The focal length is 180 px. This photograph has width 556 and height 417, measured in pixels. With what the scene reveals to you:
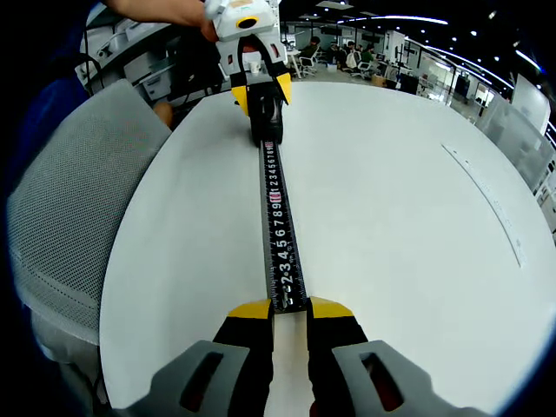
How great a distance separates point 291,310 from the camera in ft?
0.36

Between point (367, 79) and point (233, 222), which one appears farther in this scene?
point (367, 79)

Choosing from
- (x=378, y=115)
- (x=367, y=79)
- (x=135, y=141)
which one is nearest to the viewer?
(x=135, y=141)

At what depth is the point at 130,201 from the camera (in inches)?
8.08

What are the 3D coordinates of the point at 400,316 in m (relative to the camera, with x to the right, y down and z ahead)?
(0.091, 0.082, 0.109)

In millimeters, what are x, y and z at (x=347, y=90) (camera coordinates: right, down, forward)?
(191, -371, 447)

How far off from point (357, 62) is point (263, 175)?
5.38m

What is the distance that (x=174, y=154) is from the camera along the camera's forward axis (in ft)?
0.88

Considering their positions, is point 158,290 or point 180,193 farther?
point 180,193

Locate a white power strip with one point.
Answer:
(491,201)

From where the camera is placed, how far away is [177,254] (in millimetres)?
153

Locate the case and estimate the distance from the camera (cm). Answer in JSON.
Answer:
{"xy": [267, 114], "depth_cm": 21.7}

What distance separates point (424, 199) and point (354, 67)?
5283 mm

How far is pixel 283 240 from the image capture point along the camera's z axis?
0.14m

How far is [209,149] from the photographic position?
261mm

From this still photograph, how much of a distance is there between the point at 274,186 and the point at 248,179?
44 millimetres

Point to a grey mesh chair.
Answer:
(70, 200)

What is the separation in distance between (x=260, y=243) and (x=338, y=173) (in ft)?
0.41

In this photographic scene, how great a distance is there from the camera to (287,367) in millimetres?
94

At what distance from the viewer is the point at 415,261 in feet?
0.45
